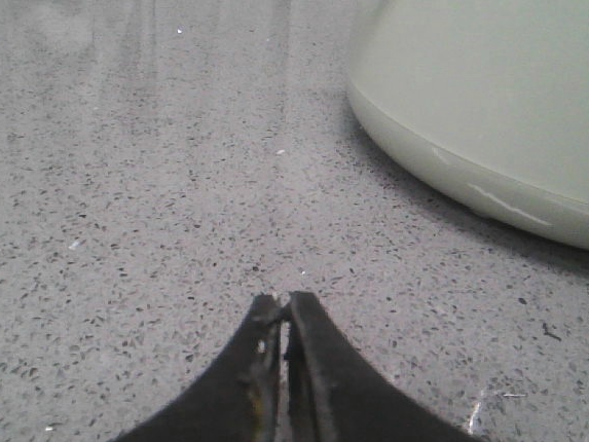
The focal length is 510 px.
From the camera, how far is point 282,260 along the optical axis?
0.21m

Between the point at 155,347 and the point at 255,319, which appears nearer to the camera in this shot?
the point at 255,319

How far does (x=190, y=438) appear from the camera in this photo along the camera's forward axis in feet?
0.20

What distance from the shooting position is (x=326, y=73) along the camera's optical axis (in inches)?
15.71

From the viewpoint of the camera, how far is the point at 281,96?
0.35 m

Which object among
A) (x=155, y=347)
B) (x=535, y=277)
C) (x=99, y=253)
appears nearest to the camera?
(x=155, y=347)

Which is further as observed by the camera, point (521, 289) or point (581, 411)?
point (521, 289)

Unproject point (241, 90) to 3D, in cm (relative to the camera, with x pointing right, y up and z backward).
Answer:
(-3.7, 8.9, -34.5)

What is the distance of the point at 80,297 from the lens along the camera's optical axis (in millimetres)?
176

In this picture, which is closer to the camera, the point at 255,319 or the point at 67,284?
the point at 255,319

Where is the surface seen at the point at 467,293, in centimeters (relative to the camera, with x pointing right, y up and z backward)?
(6.9, -2.9, -20.6)

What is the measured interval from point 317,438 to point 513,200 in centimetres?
17.1

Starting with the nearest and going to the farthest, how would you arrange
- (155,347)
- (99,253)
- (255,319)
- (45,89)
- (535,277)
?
1. (255,319)
2. (155,347)
3. (99,253)
4. (535,277)
5. (45,89)

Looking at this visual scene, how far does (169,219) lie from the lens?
21.7 centimetres

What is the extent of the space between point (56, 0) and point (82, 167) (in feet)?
1.00

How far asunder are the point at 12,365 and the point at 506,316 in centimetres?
17.1

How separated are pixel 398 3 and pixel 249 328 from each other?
0.592 feet

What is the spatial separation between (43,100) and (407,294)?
0.23 meters

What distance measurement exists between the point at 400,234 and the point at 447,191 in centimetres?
3.1

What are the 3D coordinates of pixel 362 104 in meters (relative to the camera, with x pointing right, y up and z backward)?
(0.035, 0.061, -0.264)

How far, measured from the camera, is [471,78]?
0.20 m

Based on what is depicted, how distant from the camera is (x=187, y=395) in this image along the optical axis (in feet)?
0.24

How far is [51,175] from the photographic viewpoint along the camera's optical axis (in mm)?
231
